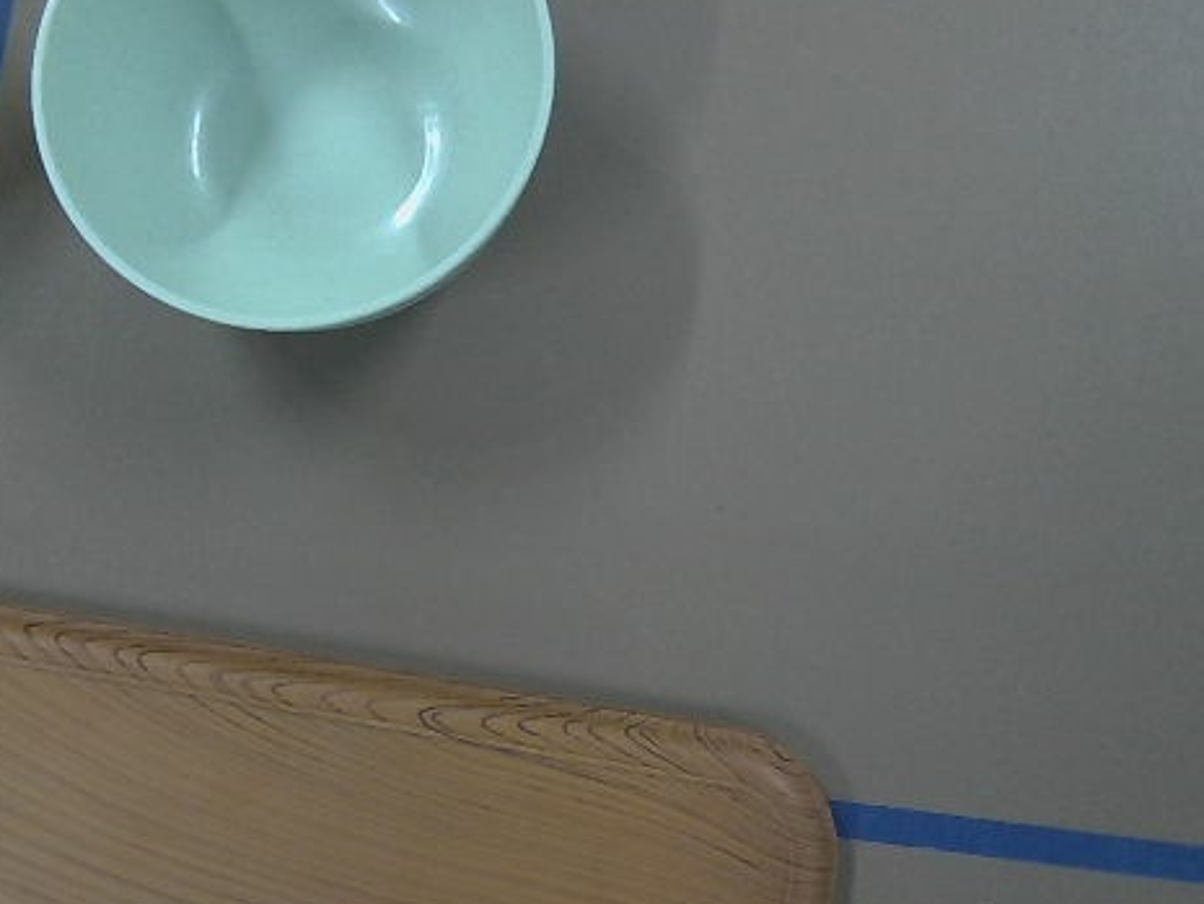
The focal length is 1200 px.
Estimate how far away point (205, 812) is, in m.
0.33
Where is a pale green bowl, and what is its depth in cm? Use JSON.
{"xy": [296, 40], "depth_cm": 35.7}
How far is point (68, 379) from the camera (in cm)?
35.9
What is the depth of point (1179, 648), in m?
0.33
